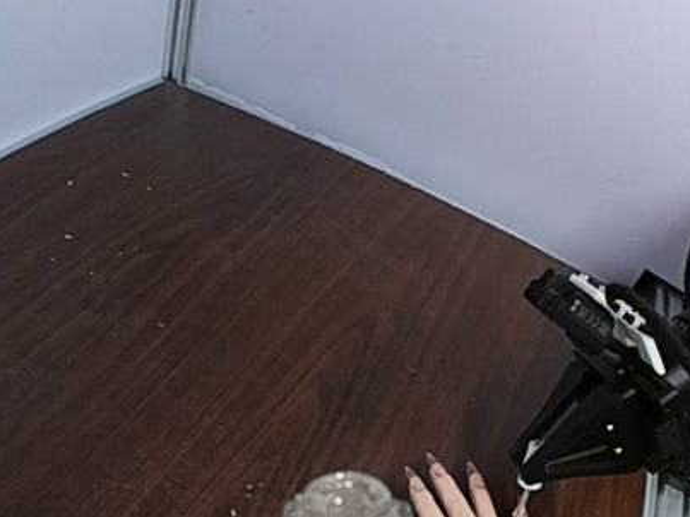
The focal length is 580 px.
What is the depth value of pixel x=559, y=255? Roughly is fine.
27 inches

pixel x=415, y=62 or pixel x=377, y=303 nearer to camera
Pixel x=377, y=303

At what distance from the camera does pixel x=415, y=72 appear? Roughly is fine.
26 inches

